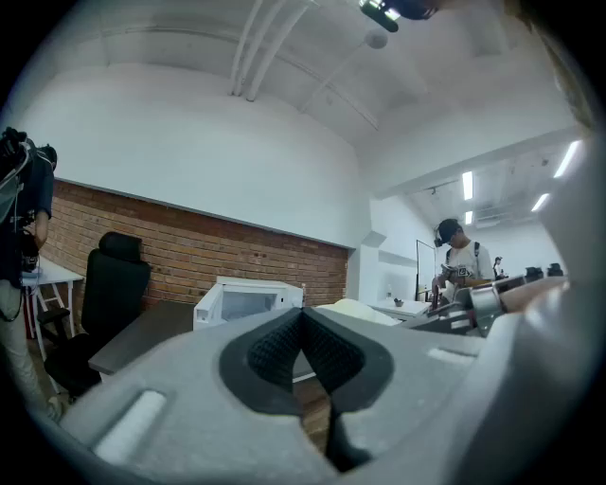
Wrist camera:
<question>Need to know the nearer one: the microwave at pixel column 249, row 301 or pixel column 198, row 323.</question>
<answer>pixel column 198, row 323</answer>
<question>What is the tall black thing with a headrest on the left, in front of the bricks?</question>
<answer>An office chair</answer>
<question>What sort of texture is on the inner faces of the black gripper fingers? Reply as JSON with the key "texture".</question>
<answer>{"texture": "bumpy grid"}</answer>
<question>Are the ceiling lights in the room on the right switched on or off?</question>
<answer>The ceiling lights on the right are switched on.</answer>
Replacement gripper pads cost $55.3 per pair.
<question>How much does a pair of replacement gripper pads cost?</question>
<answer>A pair of replacement gripper pads costs $55.3.</answer>
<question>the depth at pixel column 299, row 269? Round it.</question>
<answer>about 141 cm</answer>
